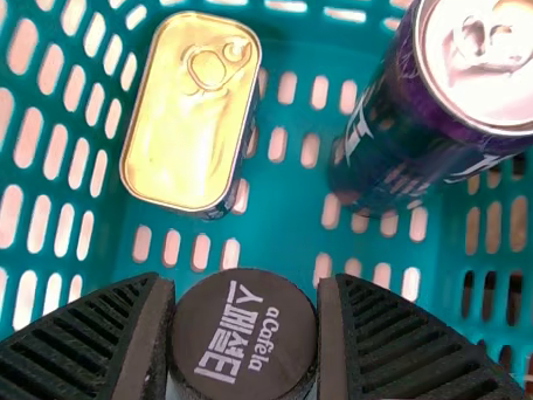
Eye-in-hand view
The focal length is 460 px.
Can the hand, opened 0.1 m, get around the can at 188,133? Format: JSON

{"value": true}

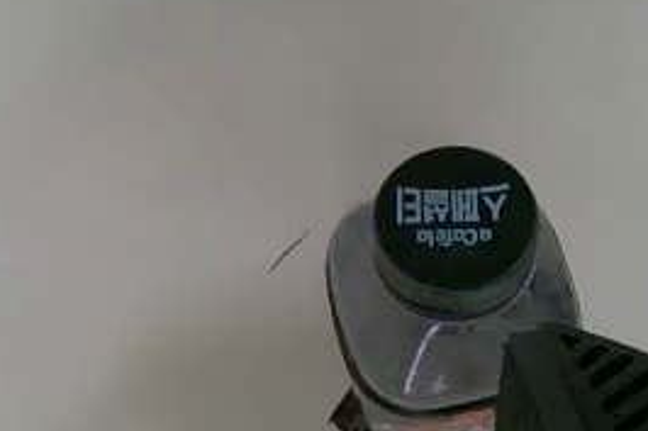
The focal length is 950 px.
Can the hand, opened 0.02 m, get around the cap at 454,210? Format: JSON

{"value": false}

